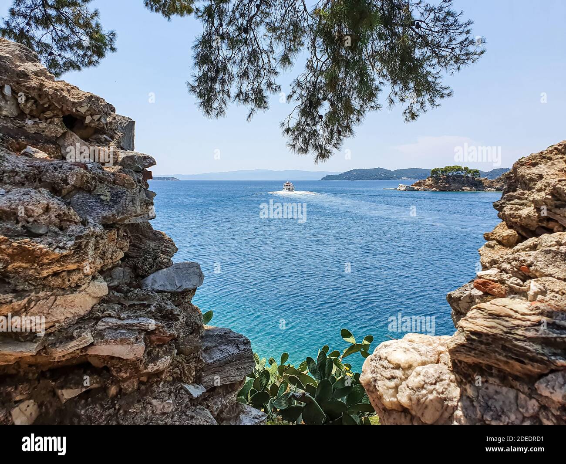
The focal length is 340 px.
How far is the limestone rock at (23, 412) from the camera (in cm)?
336.5
